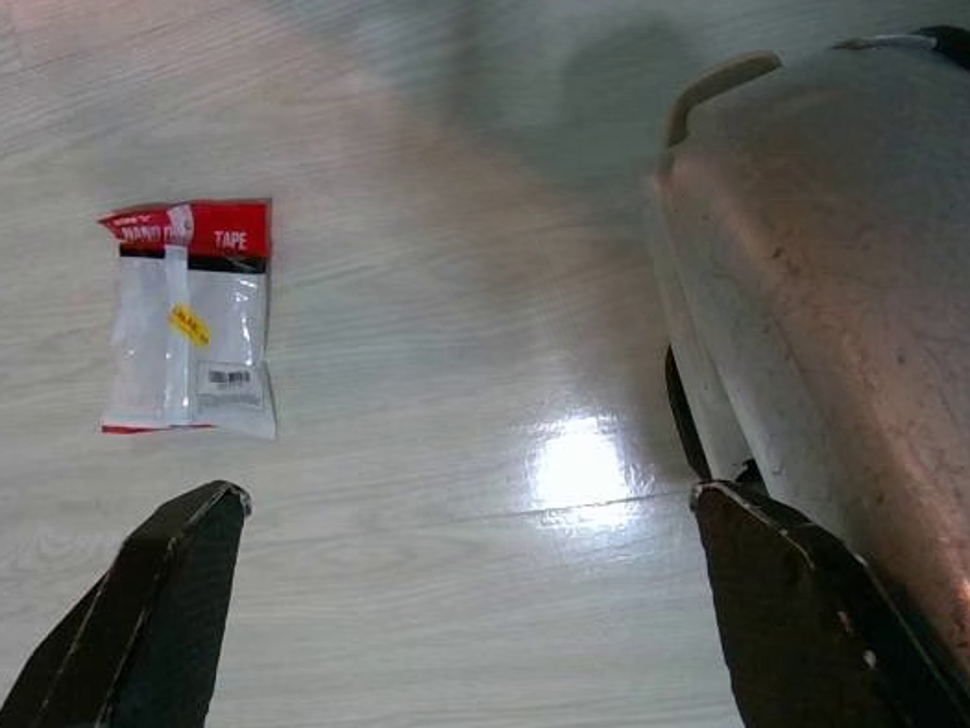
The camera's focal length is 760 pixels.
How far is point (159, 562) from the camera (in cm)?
7.9
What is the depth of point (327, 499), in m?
0.548
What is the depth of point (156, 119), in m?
0.509
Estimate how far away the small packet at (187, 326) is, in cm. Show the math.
True size ≈ 15.4 cm
Endpoints: (186, 204), (188, 425)
Apparent size = √((188 - 186)² + (425 - 204)²) = 221 px
Distance = focal length × true size / apparent size = 760 × 15.4 / 221 = 53.0 cm
